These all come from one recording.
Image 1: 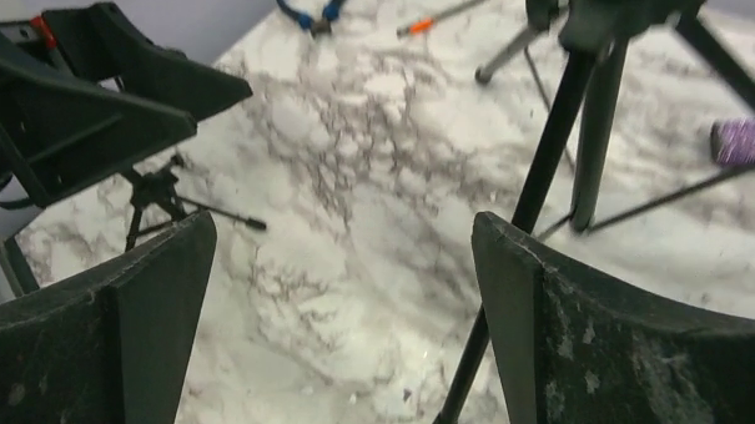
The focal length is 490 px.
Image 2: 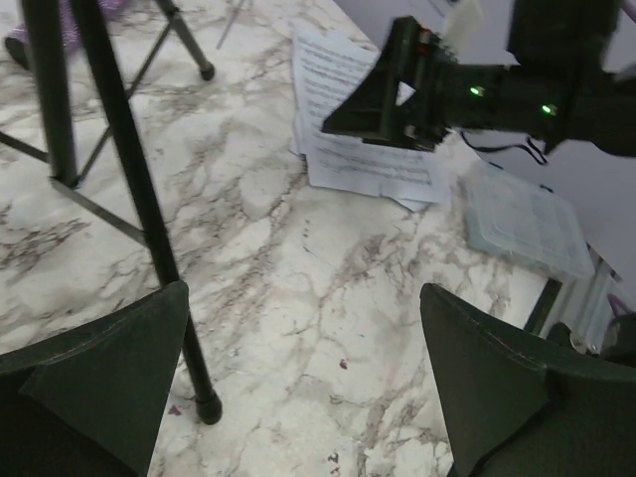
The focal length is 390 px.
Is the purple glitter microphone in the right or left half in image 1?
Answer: right
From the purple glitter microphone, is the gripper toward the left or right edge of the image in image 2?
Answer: right
